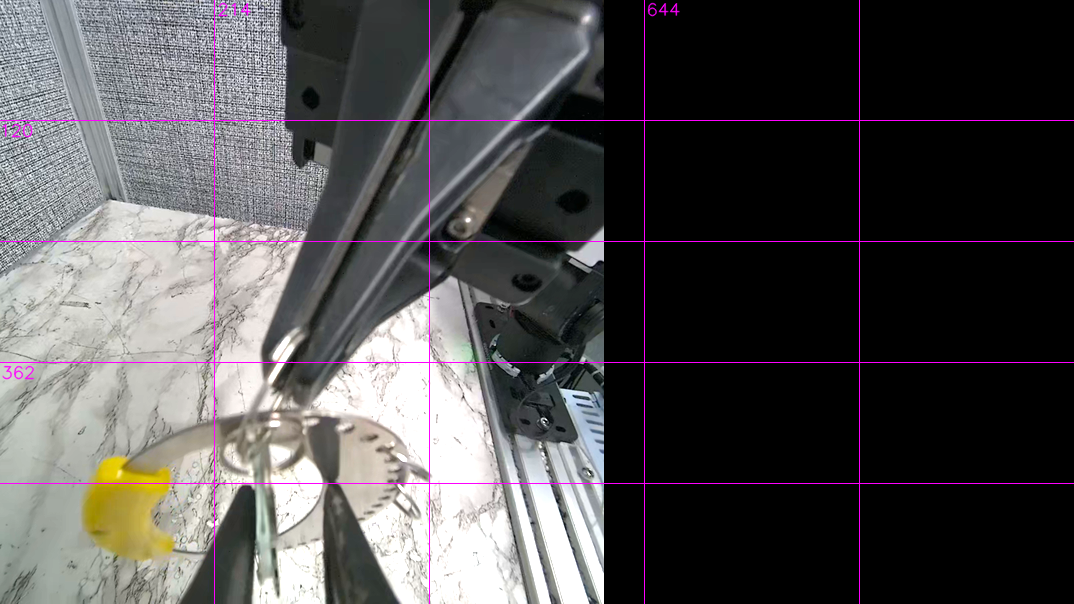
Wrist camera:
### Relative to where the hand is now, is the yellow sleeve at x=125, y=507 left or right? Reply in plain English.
Left, as far as I can tell.

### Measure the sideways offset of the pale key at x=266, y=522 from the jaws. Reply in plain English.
I'd say 0.4 cm to the left.

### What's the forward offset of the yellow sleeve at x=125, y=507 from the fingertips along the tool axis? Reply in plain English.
0.6 cm along the approach axis.

